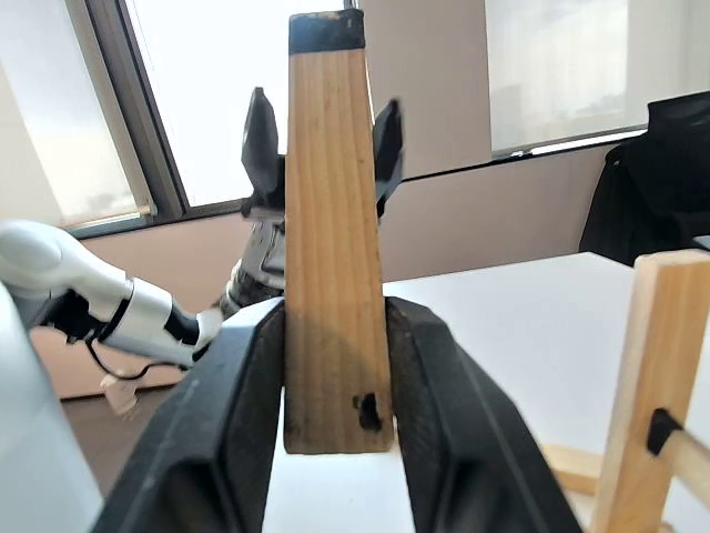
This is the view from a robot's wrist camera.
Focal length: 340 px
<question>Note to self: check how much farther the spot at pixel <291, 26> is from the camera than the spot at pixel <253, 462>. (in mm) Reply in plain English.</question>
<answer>From the viewpoint, the spot at pixel <291, 26> is farther than the spot at pixel <253, 462> by approximately 54 mm.</answer>
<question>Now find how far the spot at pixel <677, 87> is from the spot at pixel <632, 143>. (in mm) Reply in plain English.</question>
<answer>The real-world distance between the spot at pixel <632, 143> and the spot at pixel <677, 87> is approximately 471 mm.</answer>
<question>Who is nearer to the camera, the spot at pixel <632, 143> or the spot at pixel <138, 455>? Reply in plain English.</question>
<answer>Checking the spot at pixel <632, 143> against the spot at pixel <138, 455>, the one with less depth is the spot at pixel <138, 455>.</answer>
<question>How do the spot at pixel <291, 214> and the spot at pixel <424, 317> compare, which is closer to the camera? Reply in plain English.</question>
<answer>The nearer to the camera, of the spot at pixel <291, 214> and the spot at pixel <424, 317>, is the spot at pixel <424, 317>.</answer>
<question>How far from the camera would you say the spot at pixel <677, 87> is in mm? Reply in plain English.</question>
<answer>The camera is separated from the spot at pixel <677, 87> by 1360 mm.</answer>
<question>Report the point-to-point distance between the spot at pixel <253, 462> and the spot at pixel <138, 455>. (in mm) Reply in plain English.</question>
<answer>The real-world distance between the spot at pixel <253, 462> and the spot at pixel <138, 455> is approximately 21 mm.</answer>
